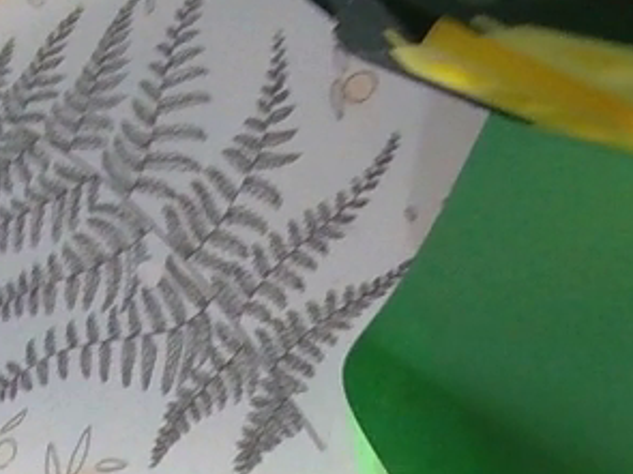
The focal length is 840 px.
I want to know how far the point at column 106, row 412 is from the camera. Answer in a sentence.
From the lens, the point at column 106, row 412 is about 168 mm away.
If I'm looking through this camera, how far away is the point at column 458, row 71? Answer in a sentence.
The point at column 458, row 71 appears at a camera distance of 124 mm.
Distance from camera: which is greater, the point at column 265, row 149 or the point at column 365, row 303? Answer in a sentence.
For the point at column 265, row 149 versus the point at column 365, row 303, the deeper object is the point at column 265, row 149.
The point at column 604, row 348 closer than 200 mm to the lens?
yes
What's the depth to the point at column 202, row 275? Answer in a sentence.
By my estimate, the point at column 202, row 275 is 174 mm from the camera.
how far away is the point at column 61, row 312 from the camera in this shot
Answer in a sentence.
The point at column 61, row 312 lies at roughly 185 mm from the camera.
